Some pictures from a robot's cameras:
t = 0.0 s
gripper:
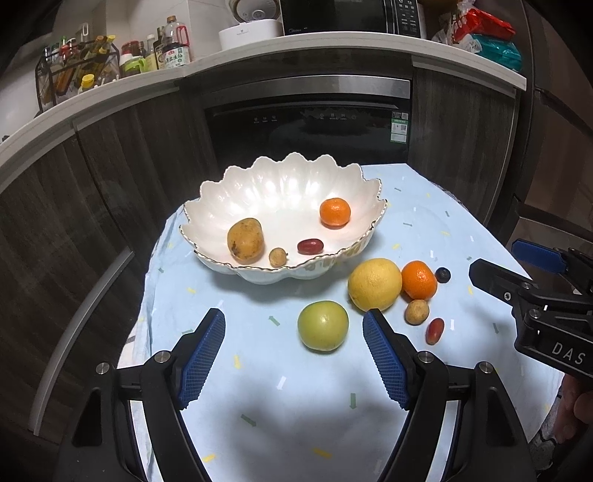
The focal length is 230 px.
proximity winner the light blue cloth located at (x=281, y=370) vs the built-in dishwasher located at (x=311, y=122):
The light blue cloth.
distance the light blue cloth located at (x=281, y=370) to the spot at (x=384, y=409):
4.0in.
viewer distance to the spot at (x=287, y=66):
16.8in.
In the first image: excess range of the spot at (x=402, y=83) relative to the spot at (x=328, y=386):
8.0in.
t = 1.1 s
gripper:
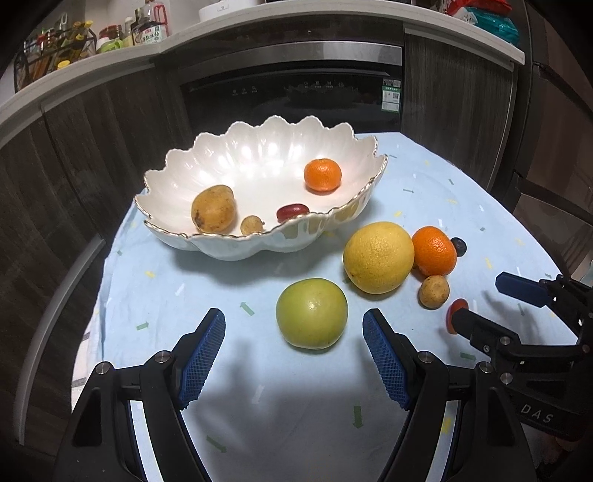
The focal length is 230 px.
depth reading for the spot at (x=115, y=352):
5.6in.
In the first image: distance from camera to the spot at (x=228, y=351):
8.2in.
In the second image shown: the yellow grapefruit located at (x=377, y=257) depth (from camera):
5.8in.
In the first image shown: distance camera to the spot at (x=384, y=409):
5.9in.
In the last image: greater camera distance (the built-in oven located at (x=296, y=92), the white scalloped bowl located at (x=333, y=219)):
The built-in oven.
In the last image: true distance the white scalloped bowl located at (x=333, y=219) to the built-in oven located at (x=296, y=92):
17.9in.
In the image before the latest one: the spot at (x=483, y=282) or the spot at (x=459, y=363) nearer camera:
The spot at (x=483, y=282).
